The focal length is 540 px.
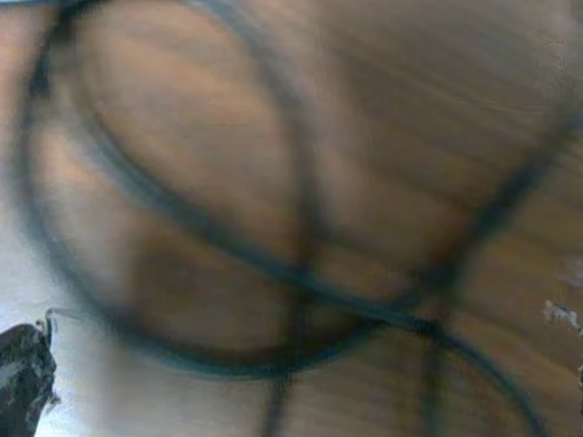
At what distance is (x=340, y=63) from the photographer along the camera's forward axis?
17.0cm

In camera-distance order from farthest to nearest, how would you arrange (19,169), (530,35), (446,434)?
(530,35)
(446,434)
(19,169)

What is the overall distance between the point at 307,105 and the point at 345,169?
2.3 centimetres

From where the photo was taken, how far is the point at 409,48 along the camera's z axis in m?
0.18

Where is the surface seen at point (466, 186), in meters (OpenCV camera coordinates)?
(0.058, -0.011, 0.177)

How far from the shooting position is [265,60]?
164 millimetres

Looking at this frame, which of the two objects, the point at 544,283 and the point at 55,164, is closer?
the point at 55,164

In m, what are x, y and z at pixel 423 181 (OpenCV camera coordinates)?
(0.043, -0.012, 0.173)

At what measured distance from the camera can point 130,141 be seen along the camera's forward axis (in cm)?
15.3

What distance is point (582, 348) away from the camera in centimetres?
18.2

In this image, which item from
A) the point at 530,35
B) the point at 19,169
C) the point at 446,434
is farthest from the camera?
the point at 530,35

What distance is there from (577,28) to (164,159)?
0.16 metres

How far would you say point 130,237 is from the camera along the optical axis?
15.1cm

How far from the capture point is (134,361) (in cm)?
14.8

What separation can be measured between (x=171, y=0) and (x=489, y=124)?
0.11m

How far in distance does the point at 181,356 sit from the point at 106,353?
19mm

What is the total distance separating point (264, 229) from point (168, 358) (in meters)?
0.04

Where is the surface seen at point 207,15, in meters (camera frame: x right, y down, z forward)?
(-0.025, -0.062, 0.161)

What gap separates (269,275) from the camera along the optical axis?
0.16 meters

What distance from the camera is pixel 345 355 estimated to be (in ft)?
0.53

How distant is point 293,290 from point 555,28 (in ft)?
0.45

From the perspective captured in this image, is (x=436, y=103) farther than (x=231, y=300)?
Yes
